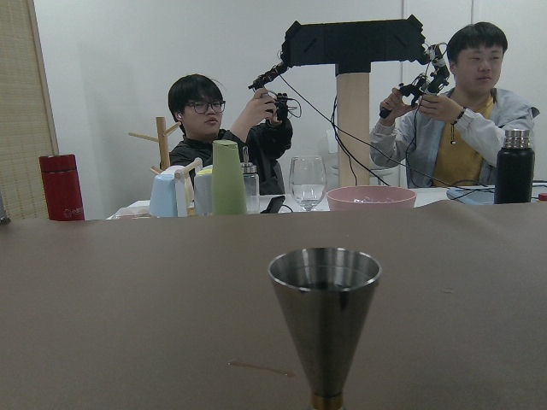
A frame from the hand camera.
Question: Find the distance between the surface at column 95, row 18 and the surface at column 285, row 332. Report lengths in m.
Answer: Just about 2.63 m.

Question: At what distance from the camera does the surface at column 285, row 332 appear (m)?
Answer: Roughly 0.34 m from the viewpoint.

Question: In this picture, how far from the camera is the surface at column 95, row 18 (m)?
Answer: I'd say 2.38 m.

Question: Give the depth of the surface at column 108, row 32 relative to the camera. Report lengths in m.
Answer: Its depth is about 2.41 m.

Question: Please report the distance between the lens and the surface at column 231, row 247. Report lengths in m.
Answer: It's about 0.56 m away.

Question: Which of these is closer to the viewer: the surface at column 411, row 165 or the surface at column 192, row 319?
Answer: Going with the surface at column 192, row 319.

